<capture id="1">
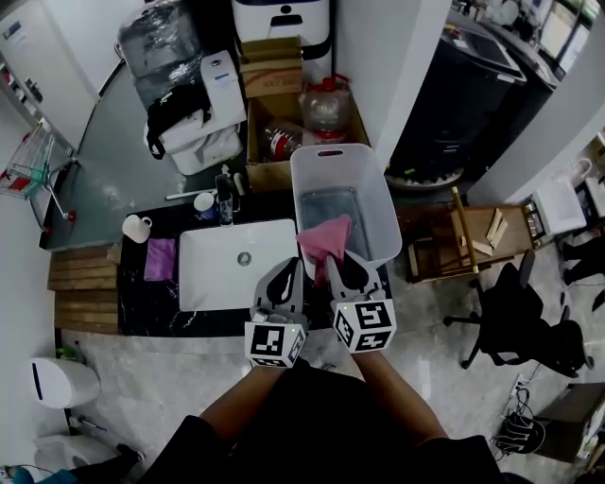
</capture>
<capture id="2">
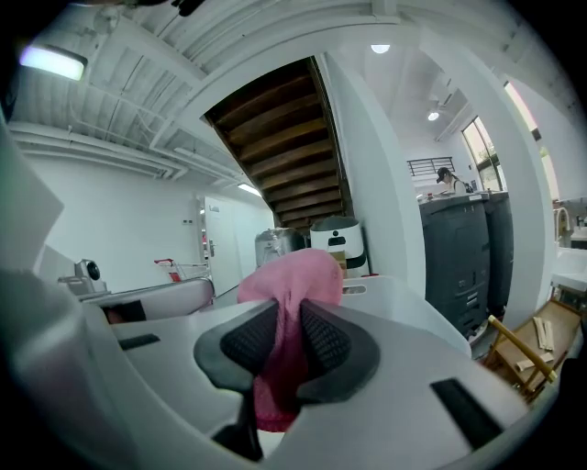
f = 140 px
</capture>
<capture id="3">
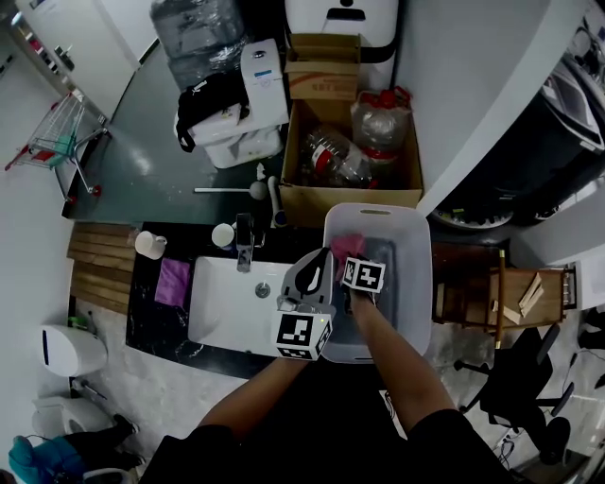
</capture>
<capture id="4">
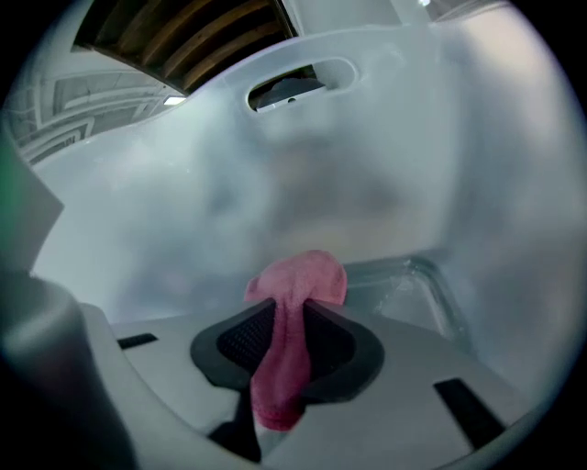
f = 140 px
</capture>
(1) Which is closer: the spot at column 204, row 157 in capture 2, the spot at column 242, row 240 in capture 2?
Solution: The closer one is the spot at column 204, row 157 in capture 2.
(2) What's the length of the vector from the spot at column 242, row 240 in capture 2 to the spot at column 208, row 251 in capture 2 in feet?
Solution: Around 3.7 feet.
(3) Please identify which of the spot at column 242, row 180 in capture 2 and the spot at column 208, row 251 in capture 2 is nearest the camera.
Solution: The spot at column 208, row 251 in capture 2 is nearer.
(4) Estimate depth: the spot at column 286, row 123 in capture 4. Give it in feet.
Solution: Somewhere near 2.3 feet.
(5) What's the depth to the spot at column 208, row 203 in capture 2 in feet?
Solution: About 8.2 feet from the camera.
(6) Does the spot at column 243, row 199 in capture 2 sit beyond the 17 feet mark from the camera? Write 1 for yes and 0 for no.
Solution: 0
